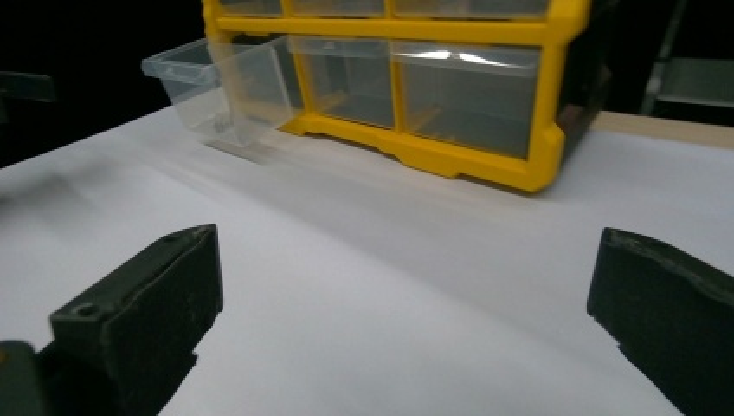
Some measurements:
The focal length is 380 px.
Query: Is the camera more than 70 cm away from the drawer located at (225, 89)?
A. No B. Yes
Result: A.
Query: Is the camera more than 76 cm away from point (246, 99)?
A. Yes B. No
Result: B.
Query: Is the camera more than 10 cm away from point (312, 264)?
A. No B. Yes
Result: B.
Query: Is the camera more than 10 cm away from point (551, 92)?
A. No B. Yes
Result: B.
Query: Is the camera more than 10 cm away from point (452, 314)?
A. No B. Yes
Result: B.
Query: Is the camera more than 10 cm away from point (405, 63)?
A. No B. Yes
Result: B.
